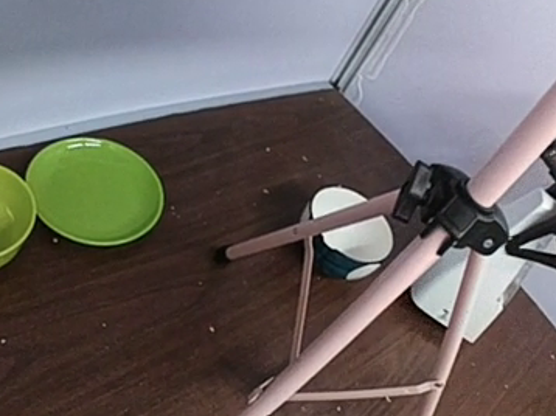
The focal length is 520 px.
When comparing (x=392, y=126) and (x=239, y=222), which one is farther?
(x=392, y=126)

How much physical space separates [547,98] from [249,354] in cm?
36.9

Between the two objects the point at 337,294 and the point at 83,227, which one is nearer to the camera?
the point at 83,227

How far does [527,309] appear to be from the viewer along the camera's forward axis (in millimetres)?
760

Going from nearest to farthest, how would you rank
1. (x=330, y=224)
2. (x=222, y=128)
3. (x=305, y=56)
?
(x=330, y=224) < (x=222, y=128) < (x=305, y=56)

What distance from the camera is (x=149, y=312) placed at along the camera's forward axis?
0.48 meters

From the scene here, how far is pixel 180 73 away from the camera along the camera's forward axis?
699mm

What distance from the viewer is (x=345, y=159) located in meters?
0.80

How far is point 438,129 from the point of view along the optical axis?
2.972 feet

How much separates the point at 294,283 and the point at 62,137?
1.071 ft

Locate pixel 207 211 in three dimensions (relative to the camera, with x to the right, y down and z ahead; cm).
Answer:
(-8.2, 0.4, 60.4)

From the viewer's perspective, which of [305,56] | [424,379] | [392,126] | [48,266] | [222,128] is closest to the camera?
[48,266]

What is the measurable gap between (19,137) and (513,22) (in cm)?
74.7

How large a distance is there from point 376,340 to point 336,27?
1.764ft

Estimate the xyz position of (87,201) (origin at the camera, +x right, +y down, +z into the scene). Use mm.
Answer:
(-201, -8, 529)

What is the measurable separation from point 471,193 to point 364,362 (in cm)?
33.3

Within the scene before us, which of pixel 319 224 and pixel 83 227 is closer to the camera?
pixel 319 224

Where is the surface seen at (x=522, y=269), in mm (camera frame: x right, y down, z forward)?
(294, 72, 580)

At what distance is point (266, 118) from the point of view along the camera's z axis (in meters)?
0.78

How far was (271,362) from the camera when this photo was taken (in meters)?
0.50

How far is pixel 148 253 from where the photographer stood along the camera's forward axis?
52.7 centimetres

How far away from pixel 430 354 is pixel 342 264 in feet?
0.55

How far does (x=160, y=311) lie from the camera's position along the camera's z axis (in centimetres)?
48.8
